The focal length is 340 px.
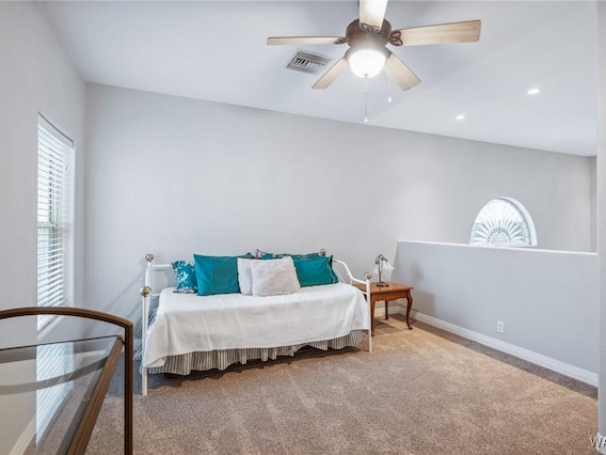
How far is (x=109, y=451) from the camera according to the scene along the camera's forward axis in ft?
6.30

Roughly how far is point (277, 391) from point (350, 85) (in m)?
2.87

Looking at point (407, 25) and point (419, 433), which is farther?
point (407, 25)

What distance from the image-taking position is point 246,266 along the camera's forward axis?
137 inches

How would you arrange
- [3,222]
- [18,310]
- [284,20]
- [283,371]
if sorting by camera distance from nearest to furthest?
1. [18,310]
2. [3,222]
3. [284,20]
4. [283,371]

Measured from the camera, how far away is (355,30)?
6.61ft

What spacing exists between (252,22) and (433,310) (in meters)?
3.66

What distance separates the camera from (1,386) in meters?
1.18

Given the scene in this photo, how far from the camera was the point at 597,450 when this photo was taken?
1.84m

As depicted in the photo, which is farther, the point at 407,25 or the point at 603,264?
the point at 407,25

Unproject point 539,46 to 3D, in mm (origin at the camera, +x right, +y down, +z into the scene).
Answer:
(1831, -1401, 2600)

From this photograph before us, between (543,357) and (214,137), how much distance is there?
3.90m

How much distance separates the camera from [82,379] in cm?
123

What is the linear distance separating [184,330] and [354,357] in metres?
1.59

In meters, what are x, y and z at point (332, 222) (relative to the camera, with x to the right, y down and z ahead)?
(0.39, -0.06, 4.48)

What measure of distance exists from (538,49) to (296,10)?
195 centimetres

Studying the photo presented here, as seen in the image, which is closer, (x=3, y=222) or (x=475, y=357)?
(x=3, y=222)

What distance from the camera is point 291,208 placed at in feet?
14.0

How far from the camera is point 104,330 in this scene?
136 inches

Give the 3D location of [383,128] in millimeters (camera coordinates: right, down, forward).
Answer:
(1147, -1404, 4810)

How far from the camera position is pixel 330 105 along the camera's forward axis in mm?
3956

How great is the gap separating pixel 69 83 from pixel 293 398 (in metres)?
3.16

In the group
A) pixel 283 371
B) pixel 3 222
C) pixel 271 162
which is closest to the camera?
pixel 3 222
